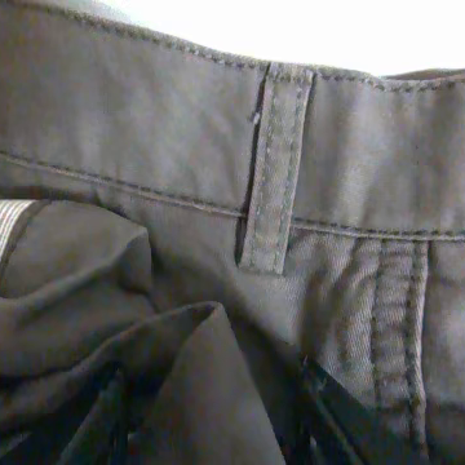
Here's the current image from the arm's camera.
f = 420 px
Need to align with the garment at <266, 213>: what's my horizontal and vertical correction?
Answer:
right 0.014 m, then up 0.030 m
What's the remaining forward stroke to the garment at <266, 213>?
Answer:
0.028 m
